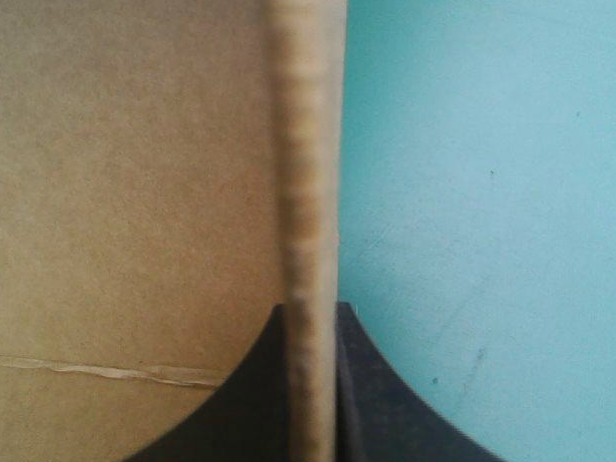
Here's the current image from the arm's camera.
Check whether the distance from the camera to the spot at <477, 333> exceeds 20 cm.
Answer:
yes
Is the spot at <339, 321> in excess of 6 cm from the lens?
Answer:
yes
Which is the closer of the two, the spot at <210, 104> or the spot at <503, 139>?
Answer:
The spot at <210, 104> is closest.
